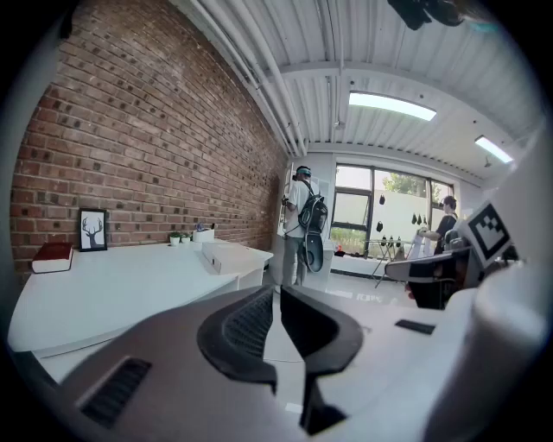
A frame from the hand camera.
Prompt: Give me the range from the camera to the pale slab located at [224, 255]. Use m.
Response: Its depth is about 0.579m.

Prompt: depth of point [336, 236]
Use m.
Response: The depth is 3.015m.

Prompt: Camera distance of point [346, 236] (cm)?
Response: Around 295.1cm.

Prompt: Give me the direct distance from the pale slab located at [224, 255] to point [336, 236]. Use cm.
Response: It's about 297.7cm.

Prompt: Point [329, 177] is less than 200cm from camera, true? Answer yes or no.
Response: No

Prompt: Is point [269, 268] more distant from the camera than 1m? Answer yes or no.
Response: Yes

